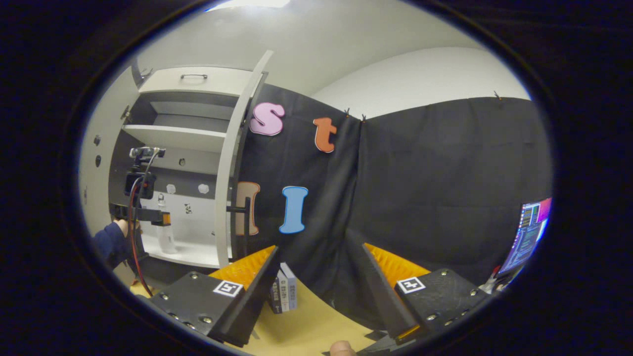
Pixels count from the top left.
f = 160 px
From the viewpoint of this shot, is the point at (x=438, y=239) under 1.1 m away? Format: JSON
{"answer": true}
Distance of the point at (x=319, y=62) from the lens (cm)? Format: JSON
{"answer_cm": 133}
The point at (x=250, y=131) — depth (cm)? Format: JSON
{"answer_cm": 70}
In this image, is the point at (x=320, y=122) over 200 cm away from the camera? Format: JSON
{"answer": false}
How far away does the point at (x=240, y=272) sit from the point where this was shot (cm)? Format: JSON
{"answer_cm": 9}
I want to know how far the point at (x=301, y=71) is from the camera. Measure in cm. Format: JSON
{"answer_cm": 153}
